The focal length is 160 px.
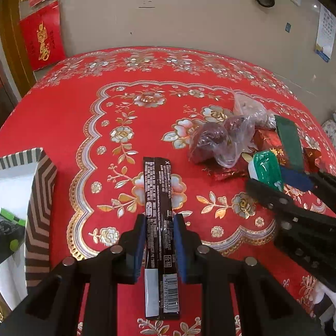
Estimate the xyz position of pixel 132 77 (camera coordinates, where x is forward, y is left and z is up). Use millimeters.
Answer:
(261, 65, 171)

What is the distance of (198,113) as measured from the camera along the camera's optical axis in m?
0.216

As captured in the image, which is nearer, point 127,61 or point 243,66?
point 127,61

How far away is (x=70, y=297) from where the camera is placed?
3.9 cm

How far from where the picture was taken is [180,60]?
1.138 feet

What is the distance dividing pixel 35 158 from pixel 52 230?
0.072 metres

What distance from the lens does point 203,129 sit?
13.5cm

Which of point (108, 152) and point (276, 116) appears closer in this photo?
point (108, 152)

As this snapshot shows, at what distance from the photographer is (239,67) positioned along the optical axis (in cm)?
40.3

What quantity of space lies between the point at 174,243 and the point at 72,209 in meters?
0.096

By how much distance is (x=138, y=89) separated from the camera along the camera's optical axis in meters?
0.236

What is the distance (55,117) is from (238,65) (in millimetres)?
542

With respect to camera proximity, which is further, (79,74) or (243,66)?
(243,66)

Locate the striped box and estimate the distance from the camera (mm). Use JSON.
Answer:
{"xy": [41, 197], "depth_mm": 101}

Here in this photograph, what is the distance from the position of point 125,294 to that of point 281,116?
29.3cm

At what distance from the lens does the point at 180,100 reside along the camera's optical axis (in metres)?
0.229

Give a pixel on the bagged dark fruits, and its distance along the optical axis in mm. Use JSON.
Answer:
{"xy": [212, 138], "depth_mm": 126}

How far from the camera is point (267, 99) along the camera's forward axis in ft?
0.977

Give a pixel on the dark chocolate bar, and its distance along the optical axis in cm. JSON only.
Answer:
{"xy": [158, 203], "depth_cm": 12.5}

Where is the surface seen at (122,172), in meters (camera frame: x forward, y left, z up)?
(0.149, 0.044, -0.004)
